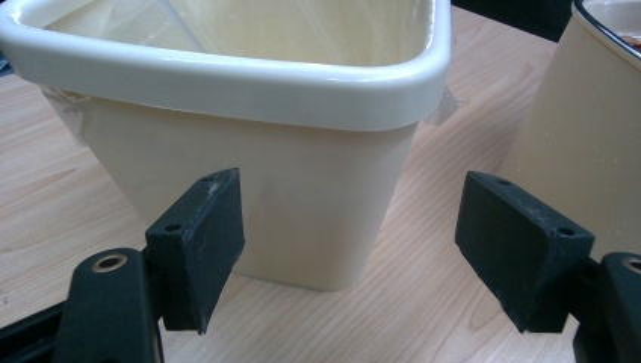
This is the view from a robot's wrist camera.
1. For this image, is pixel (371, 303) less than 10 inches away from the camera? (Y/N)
Y.
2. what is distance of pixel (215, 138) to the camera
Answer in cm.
11.9 centimetres.
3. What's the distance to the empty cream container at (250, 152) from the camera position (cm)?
12.0 centimetres.
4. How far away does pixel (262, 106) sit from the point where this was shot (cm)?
9.9 centimetres.
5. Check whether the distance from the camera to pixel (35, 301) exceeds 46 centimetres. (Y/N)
N.
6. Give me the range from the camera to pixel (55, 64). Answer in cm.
10.4 centimetres.
